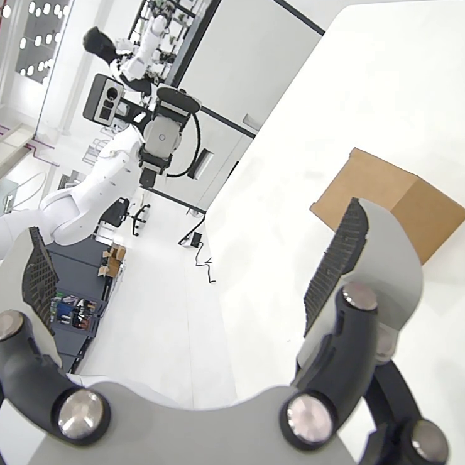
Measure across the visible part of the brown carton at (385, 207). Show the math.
Real size ~ 11.7 cm
Edge pixels: (331, 182), (448, 237)
Size in the image = sqrt((448 - 331)**2 + (237 - 182)**2) = 129 px
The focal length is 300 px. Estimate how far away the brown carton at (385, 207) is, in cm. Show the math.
Depth = focal length * real size / size in the image = 300 * 11.7 / 129 = 27.2 cm
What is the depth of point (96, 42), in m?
2.12
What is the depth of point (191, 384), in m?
1.95
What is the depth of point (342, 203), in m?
0.29
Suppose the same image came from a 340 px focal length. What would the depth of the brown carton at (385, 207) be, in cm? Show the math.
Depth = focal length * real size / size in the image = 340 * 11.7 / 129 = 30.8 cm
